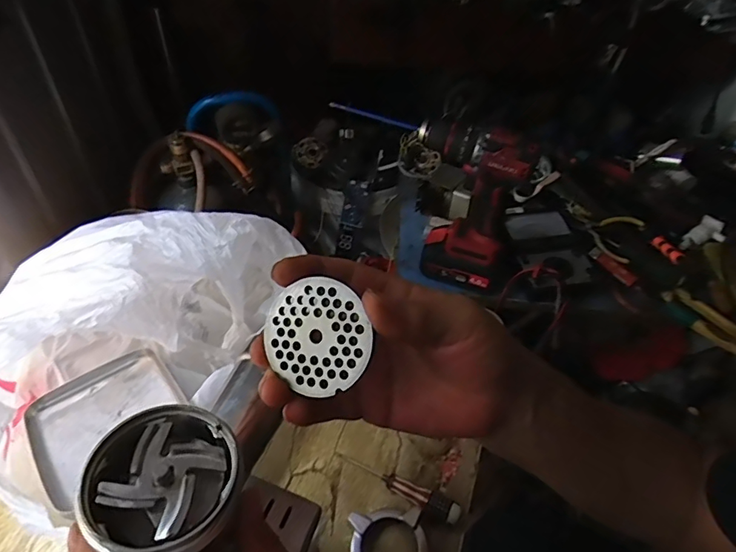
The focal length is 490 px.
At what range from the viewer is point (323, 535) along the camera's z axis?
0.498 meters

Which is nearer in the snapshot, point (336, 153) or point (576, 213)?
point (576, 213)

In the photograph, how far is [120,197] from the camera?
87.7cm

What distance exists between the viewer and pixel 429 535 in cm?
51.1

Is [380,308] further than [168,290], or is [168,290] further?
[168,290]

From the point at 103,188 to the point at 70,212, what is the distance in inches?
3.45

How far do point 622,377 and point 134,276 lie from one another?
1.060 metres

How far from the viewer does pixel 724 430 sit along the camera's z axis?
945 millimetres

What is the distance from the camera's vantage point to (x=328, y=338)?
9.75 inches

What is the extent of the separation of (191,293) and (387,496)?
0.395m

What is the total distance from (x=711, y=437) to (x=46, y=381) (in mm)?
1138

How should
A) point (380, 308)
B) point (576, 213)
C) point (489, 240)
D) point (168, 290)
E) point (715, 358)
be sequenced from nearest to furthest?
point (380, 308) → point (168, 290) → point (489, 240) → point (576, 213) → point (715, 358)

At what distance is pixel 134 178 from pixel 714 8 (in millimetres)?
1152

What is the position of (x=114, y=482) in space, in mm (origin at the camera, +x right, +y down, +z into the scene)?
(-111, 91, 213)

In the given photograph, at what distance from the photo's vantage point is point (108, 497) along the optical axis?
20.7 centimetres

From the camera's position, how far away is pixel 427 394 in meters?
0.290

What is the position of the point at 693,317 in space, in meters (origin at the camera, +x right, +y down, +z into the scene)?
(0.503, 0.064, 0.752)

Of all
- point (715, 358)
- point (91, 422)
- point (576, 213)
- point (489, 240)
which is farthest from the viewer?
point (715, 358)

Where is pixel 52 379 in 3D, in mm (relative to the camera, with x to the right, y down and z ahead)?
(-392, 128, 602)

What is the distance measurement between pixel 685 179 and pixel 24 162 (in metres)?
1.151

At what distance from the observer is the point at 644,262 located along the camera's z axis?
32.10 inches

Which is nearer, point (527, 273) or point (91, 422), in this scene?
point (91, 422)

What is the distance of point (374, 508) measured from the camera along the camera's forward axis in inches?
20.39
